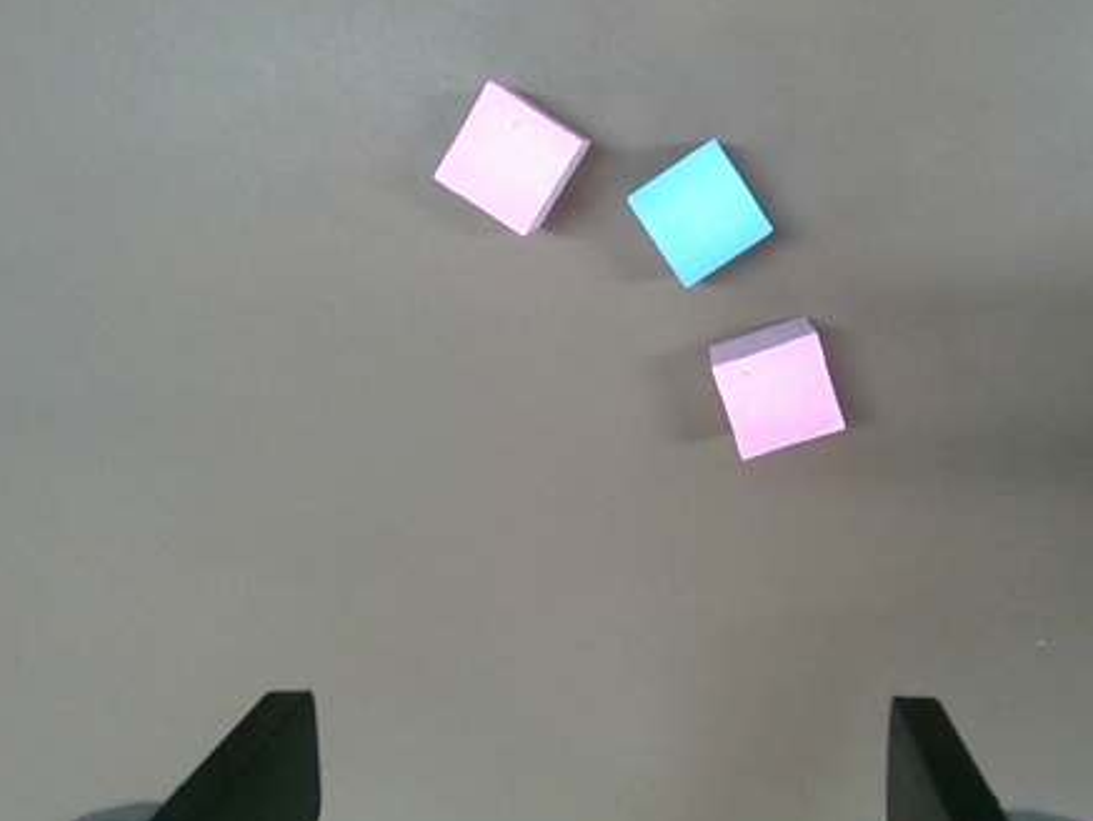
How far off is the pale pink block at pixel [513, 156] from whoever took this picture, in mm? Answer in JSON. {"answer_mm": 534}
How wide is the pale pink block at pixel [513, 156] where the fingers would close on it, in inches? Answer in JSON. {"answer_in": 2.6}
